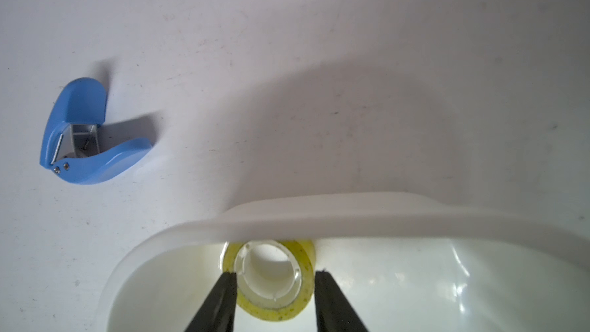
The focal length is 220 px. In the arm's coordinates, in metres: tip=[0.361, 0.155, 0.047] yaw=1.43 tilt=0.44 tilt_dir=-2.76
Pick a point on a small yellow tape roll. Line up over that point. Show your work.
Small yellow tape roll: at (302, 247)
Where the gripper would land: (283, 253)
Offset right in the picture: about 0.011 m
Offset up in the picture: about 0.011 m
Picture right, in the arm's axes = (cos(yaw), sin(yaw)) = (cos(1.43), sin(1.43)) = (0.140, 0.990)
Picture up, in the arm's axes = (-sin(yaw), cos(yaw)) = (-0.990, 0.140)
Move = offset right * picture right + offset up * picture up = 0.011 * (0.140, 0.990) + 0.011 * (-0.990, 0.140) = (-0.009, 0.012) m
New position = tip + move = (0.361, 0.155) + (-0.009, 0.012) = (0.352, 0.167) m
Distance to move = sqrt((-0.009)^2 + 0.012^2) = 0.015 m
Already lined up (within 0.02 m)? 0.015 < 0.02, so yes
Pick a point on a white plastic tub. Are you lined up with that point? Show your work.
White plastic tub: at (447, 277)
Where the gripper would land: (283, 253)
Offset right in the picture: about 0.081 m
Offset up in the picture: about -0.005 m
Picture right, in the arm's axes = (cos(yaw), sin(yaw)) = (cos(1.43), sin(1.43)) = (0.140, 0.990)
Picture up, in the arm's axes = (-sin(yaw), cos(yaw)) = (-0.990, 0.140)
Move = offset right * picture right + offset up * picture up = 0.081 * (0.140, 0.990) + (-0.005) * (-0.990, 0.140) = (0.016, 0.079) m
New position = tip + move = (0.361, 0.155) + (0.016, 0.079) = (0.377, 0.234) m
Distance to move = sqrt(0.016^2 + 0.079^2) = 0.081 m
Lined up (within 0.02 m)? 0.081 >= 0.02, so no
